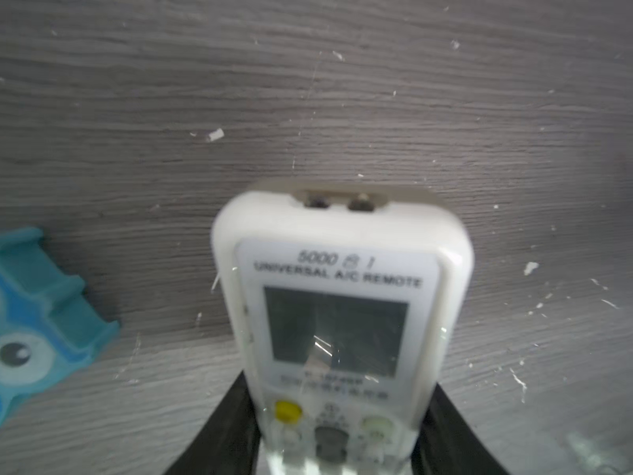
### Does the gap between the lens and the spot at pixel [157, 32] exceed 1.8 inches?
yes

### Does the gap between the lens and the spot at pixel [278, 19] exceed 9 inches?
no

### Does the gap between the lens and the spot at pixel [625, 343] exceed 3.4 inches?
yes

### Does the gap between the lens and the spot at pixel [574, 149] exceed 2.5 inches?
yes

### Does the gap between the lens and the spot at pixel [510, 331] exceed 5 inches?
yes

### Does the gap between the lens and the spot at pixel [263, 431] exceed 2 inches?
yes

